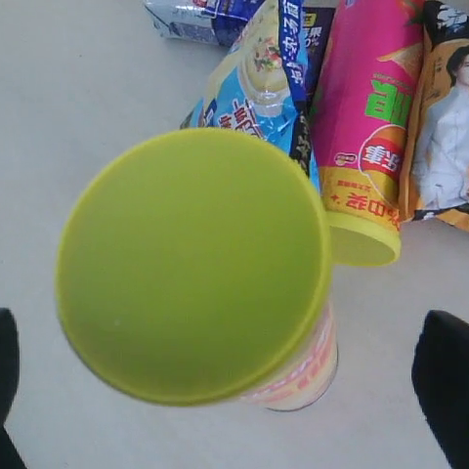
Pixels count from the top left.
From the camera's angle, does the pink tube at column 366, row 107 head right if it's pushed at the yellow-red chip tube at column 193, row 263? -> no
Would `dist(the yellow-red chip tube at column 193, row 263) < dist(the pink tube at column 366, row 107)` evaluate to true, with dist measured from the camera? -> yes
With x growing to the right, is centre_x minus the pink tube at column 366, row 107's x less than zero? -> yes
